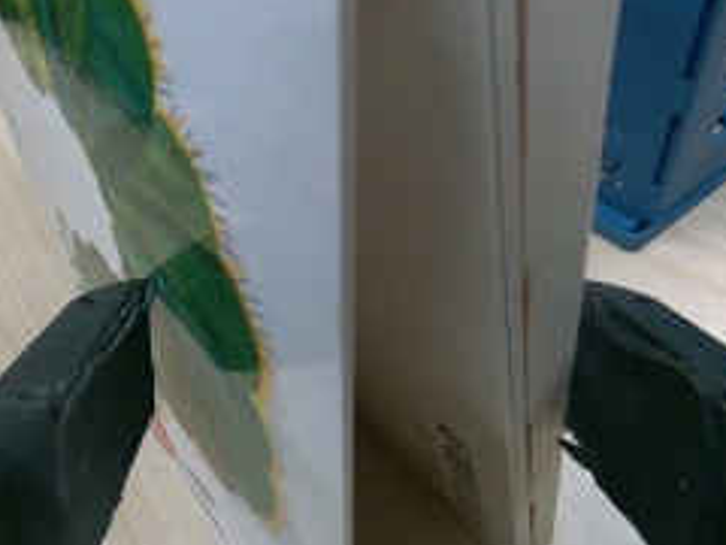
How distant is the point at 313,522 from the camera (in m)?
0.097

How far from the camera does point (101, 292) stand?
89mm

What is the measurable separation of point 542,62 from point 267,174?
0.030m

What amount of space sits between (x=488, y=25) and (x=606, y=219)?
171 mm

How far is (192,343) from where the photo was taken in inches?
3.82

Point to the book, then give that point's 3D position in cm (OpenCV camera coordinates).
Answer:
(294, 143), at (-0.6, -1.2, 5.9)

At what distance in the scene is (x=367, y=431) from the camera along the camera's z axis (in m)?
0.182

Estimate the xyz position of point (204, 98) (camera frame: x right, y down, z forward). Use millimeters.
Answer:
(-17, -19, 70)

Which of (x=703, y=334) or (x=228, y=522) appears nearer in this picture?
(x=703, y=334)

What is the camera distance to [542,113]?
72 mm

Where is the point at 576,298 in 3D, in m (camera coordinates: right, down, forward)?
(0.025, 0.003, 0.081)

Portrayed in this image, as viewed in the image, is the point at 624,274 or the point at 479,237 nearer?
the point at 479,237

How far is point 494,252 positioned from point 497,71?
2.6cm

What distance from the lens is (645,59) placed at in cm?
18.7

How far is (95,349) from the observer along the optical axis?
0.245 ft

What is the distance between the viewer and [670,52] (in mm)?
180

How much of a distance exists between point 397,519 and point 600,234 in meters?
0.117

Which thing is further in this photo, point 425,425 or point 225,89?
point 425,425
